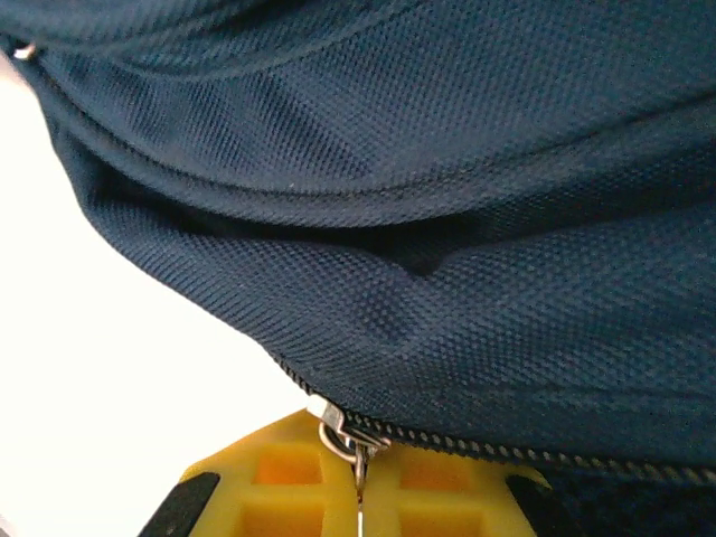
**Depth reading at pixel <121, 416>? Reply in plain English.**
Along the camera's viewing axis, pixel <121, 416> is 0.174 m out.

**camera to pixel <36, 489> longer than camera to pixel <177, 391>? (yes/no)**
Yes.

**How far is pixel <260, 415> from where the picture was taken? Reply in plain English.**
The depth at pixel <260, 415> is 0.150 m.

